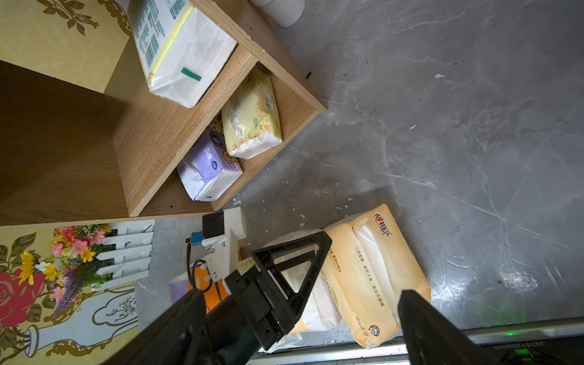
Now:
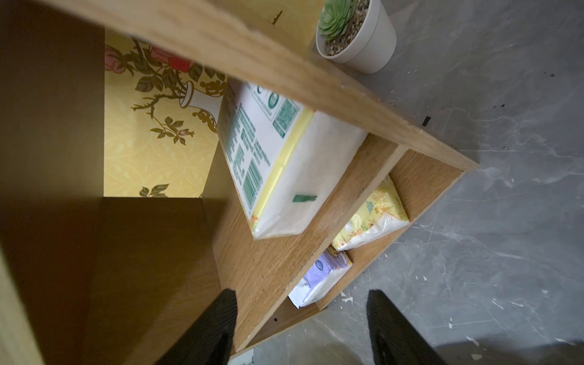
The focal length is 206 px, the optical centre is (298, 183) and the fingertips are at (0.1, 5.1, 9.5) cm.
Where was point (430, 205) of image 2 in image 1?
[296, 131]
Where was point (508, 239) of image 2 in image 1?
[329, 156]
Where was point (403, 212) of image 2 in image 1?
[278, 132]
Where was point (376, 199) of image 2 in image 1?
[260, 117]
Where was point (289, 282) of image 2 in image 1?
[179, 148]
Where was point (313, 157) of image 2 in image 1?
[196, 42]
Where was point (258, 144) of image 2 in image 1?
[159, 23]
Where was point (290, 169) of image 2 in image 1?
[178, 43]
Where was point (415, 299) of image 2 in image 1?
[278, 196]
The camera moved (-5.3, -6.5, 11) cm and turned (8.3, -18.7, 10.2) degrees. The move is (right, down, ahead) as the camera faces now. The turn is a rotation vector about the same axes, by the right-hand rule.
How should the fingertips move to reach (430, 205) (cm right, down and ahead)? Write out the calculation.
Same point in image 1: (296, 131)
Lens distortion: small
Corrected for the turn = (296, 131) rotated by (-8.3, 18.7, -10.2) degrees = (357, 155)
Disparity in x = 357 - 430 = -73 px
Pixels from centre = 357 - 298 = 59 px
Depth = (focal length · move right - pixels from centre · move ahead) / disparity = (206 · (-5.3) - 59 · 11) / (-73) = (-1091.8 - 649) / (-73) = -1740.8 / (-73) = 23.8 cm
Right of the camera ≈ 15.3 cm
Down from the camera ≈ 2.4 cm
From the fingertips = (right, down, depth) - fingertips = (15.3, 2.4, 23.8) - (0.1, 5.1, 9.5) = (15.2, -2.7, 14.3) cm
Between the fingers? no
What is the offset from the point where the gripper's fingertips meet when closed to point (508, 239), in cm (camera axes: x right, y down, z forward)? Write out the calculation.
Same point in image 1: (329, 156)
Lens distortion: small
Corrected for the turn = (329, 156) rotated by (-8.3, 18.7, -10.2) degrees = (400, 173)
Disparity in x = 400 - 508 = -108 px
Pixels from centre = 400 - 298 = 102 px
Depth = (focal length · move right - pixels from centre · move ahead) / disparity = (206 · (-5.3) - 102 · 11) / (-108) = (-1091.8 - 1122) / (-108) = -2213.8 / (-108) = 20.5 cm
Right of the camera ≈ 21.0 cm
Down from the camera ≈ 5.2 cm
From the fingertips = (right, down, depth) - fingertips = (21.0, 5.2, 20.5) - (0.1, 5.1, 9.5) = (20.9, 0.1, 11.0) cm
Between the fingers? no
